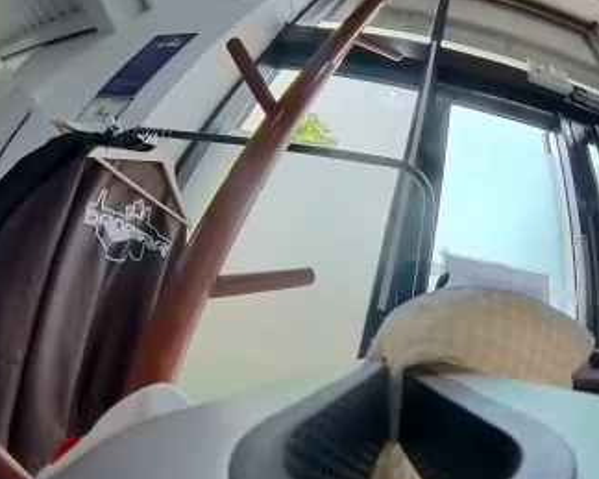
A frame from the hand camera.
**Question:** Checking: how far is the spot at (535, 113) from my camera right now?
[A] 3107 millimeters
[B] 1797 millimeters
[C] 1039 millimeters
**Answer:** [C]

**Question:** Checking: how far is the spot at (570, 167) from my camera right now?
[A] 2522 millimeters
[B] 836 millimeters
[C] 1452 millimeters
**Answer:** [B]

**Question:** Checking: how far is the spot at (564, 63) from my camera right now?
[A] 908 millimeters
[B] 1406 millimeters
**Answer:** [B]

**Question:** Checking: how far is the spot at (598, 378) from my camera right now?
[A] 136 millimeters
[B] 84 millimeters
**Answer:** [A]

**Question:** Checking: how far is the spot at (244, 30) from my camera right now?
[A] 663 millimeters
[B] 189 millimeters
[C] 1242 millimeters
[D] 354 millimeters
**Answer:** [C]

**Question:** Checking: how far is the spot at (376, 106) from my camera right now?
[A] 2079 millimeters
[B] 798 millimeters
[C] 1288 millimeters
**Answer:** [C]

